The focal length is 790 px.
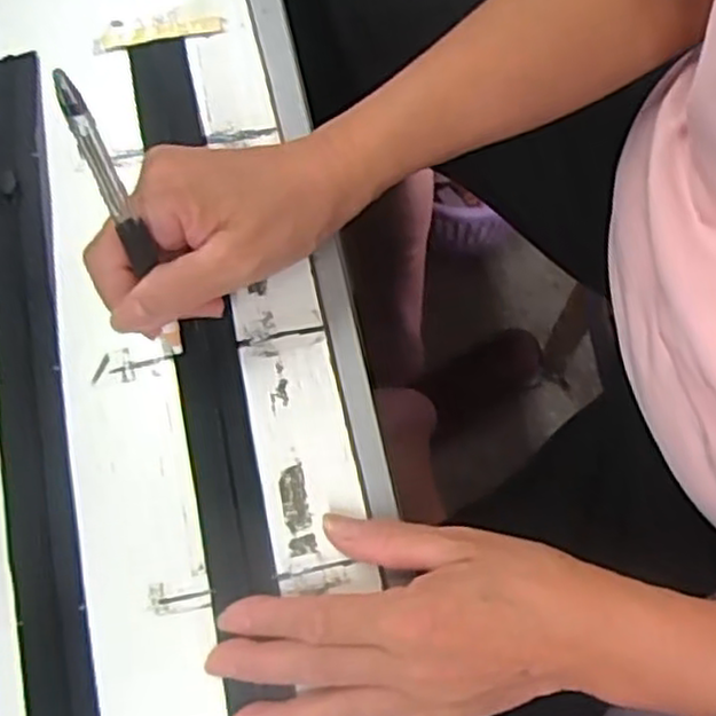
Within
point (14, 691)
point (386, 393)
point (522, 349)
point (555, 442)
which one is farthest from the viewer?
point (522, 349)

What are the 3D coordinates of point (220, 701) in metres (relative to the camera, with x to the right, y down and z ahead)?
(-0.061, 0.154, 0.361)

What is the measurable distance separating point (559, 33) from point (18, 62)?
0.29 meters

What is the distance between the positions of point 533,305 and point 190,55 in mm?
793

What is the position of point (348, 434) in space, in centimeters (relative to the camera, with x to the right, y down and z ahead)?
(-0.4, 3.8, 38.8)

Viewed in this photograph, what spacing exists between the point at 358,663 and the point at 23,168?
29.7 cm

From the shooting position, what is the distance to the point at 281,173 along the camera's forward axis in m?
0.35

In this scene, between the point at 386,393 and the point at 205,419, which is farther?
the point at 386,393

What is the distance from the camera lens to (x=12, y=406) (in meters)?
0.40

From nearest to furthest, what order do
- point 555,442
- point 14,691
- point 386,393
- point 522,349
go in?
point 14,691
point 555,442
point 386,393
point 522,349

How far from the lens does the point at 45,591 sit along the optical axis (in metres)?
0.38

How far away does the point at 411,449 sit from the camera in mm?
806

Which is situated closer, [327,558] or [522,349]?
[327,558]

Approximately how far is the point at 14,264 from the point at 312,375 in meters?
0.16

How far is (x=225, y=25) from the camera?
44.5 cm

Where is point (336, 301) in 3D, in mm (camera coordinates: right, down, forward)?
(-10, -29, 406)

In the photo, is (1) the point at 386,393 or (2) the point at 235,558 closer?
(2) the point at 235,558

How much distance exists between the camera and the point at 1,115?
1.426 ft

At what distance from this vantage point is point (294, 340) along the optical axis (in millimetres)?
399

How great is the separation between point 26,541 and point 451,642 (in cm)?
20.4

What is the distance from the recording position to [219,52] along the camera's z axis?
0.44 m

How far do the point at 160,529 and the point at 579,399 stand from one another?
834mm

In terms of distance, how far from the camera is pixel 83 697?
0.37 metres
